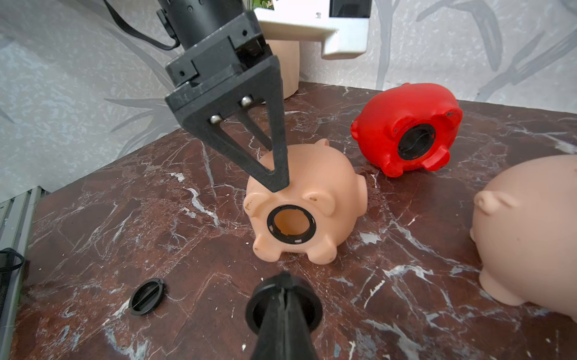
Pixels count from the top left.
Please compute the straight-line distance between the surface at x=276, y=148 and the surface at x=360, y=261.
14.9 centimeters

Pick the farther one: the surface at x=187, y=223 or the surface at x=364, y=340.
the surface at x=187, y=223

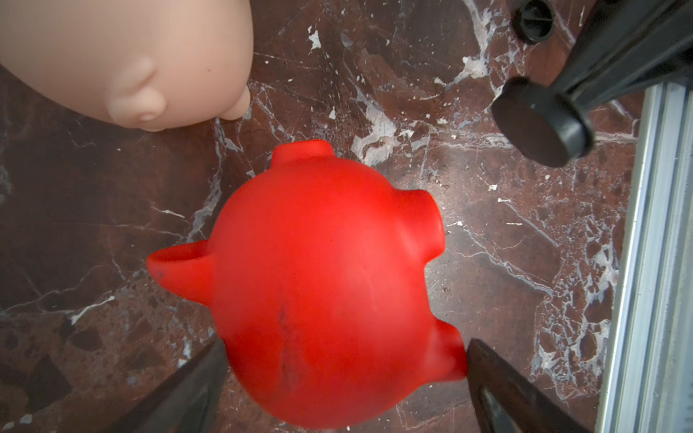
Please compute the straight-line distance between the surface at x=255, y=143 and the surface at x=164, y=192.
6.5 centimeters

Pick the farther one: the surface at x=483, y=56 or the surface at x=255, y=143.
the surface at x=483, y=56

